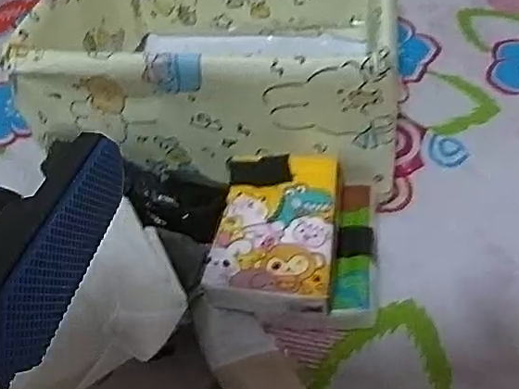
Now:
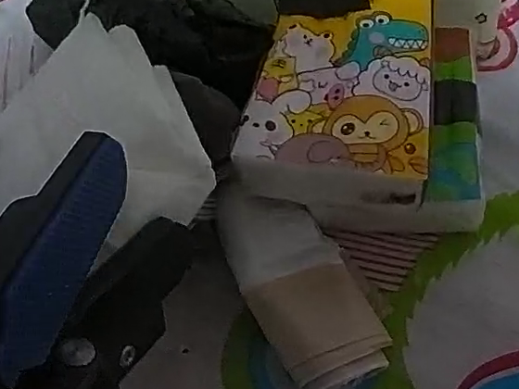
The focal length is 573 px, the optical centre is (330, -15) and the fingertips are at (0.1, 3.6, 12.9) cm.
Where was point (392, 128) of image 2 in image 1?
[305, 265]
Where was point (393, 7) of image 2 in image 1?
[309, 179]
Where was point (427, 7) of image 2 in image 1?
[333, 177]
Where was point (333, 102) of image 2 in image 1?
[267, 247]
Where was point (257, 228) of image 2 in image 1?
[220, 327]
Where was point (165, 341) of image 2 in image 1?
out of view
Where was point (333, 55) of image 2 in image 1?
[267, 214]
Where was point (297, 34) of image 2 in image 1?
[243, 199]
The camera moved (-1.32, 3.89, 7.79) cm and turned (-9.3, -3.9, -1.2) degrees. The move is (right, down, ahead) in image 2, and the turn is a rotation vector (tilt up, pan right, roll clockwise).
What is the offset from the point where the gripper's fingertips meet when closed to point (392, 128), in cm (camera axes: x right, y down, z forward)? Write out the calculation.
In image 1: (305, 265)
Lens distortion: too large to triangulate
Estimated depth ≈ 14.3 cm
Right of the camera = (x - centre x) · depth / focal length = (392 - 330) · 14.3 / 573 = 1.5 cm
Down from the camera = (y - centre y) · depth / focal length = (128 - (-15)) · 14.3 / 573 = 3.6 cm
Offset = (right, down, depth) - fingertips = (1.5, 3.6, 14.3) - (0.1, 3.6, 12.9) = (1.4, 0.0, 1.4) cm
If I closed now, would that point be between the fingertips? maybe
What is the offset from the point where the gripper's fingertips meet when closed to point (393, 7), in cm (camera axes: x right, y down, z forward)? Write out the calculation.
In image 1: (309, 179)
Lens distortion: too large to triangulate
Estimated depth ≈ 17.6 cm
Right of the camera = (x - centre x) · depth / focal length = (393 - 330) · 17.6 / 573 = 1.9 cm
Down from the camera = (y - centre y) · depth / focal length = (7 - (-15)) · 17.6 / 573 = 0.7 cm
Offset = (right, down, depth) - fingertips = (1.9, 0.7, 17.6) - (0.1, 3.6, 12.9) = (1.8, -2.9, 4.7) cm
If I closed now, would that point be between the fingertips? no
